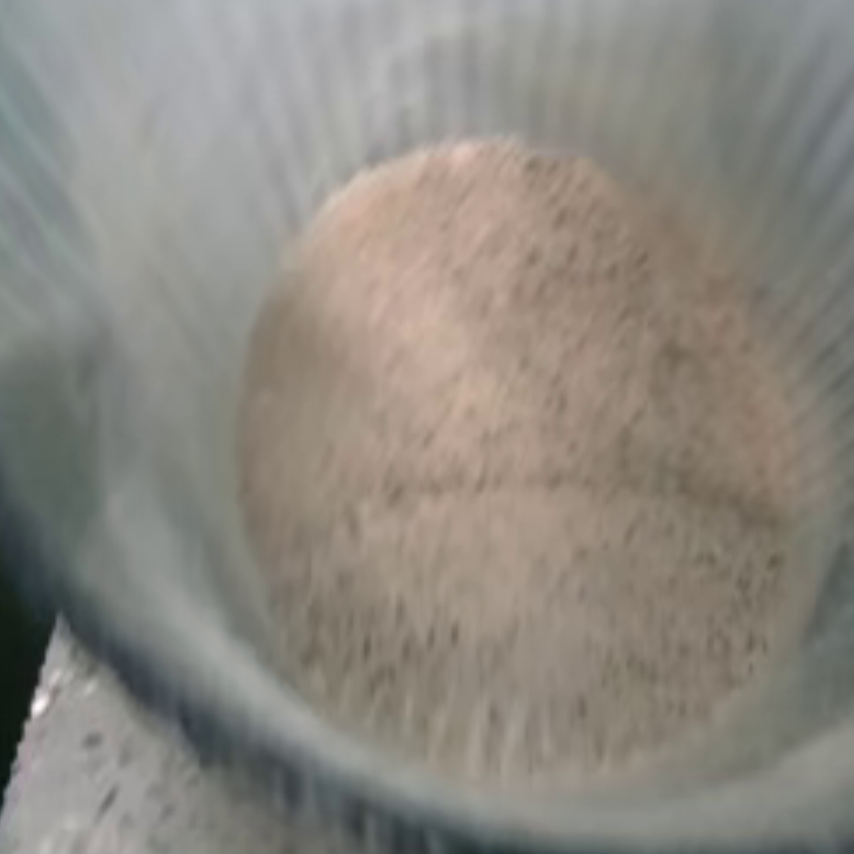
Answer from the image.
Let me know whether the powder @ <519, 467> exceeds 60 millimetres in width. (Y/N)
Y

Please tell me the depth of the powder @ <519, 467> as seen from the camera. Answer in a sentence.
In this image, the depth of the powder @ <519, 467> is roughly 16.8 centimetres.

